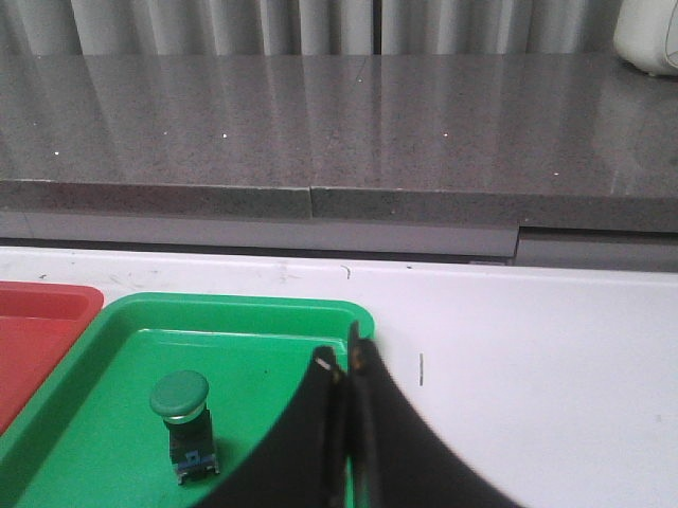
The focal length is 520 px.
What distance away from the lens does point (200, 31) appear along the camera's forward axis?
118.9cm

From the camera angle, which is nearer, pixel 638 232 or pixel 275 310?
pixel 275 310

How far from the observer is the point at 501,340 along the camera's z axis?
0.485 m

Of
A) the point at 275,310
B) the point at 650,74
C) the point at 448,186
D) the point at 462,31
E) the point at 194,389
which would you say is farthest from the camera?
the point at 462,31

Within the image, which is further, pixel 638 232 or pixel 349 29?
pixel 349 29

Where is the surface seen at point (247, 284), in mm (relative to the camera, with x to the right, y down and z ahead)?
(-98, 47, 578)

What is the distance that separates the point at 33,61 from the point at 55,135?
493 mm

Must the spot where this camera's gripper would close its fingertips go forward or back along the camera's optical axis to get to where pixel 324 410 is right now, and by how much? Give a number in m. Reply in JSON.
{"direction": "back", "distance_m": 0.032}

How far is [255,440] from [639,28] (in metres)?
0.863

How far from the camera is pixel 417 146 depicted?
0.648 meters

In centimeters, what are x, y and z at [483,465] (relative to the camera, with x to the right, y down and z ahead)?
(10.6, 16.0, 37.7)

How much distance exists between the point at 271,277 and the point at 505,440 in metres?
0.299

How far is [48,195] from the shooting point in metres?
0.614

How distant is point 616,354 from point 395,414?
0.457m

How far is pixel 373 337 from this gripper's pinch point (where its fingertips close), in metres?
0.350

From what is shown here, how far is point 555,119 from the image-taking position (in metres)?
0.711

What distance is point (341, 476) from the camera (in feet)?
0.268

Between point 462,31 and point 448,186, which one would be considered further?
point 462,31

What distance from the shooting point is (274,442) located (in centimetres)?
7.6

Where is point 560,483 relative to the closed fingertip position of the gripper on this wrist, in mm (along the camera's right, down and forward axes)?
(153, 135, 247)

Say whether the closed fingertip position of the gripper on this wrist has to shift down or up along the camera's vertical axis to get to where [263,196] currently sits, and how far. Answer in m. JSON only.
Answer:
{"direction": "up", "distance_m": 0.082}

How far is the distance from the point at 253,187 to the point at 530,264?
32.0 centimetres

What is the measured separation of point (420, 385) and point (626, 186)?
30.0cm

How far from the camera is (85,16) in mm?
1141

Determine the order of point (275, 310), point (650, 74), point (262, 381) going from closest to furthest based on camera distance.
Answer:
point (262, 381) → point (275, 310) → point (650, 74)

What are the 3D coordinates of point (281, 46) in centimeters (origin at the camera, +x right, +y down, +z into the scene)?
(-12.1, -43.8, 117.1)

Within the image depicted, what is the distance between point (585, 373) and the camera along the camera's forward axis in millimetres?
448
